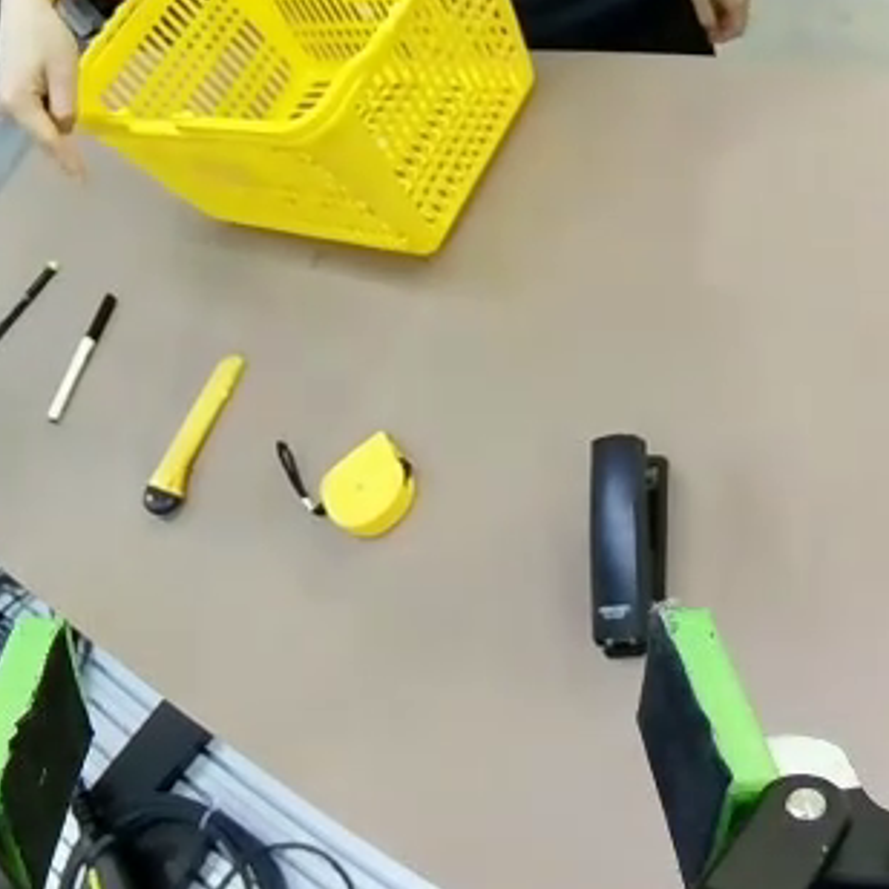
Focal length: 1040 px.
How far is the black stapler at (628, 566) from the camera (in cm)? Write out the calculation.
Physical span ≈ 11.8 cm
Endpoints: (628, 435), (628, 654)
Span in pixels = 654 − 435 = 219 px
Distance = focal length × physical span ÷ span in pixels = 1040 × 11.8 ÷ 219 = 56.0 cm
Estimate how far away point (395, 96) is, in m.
0.695
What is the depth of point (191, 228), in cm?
98.6
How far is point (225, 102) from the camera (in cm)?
96.4
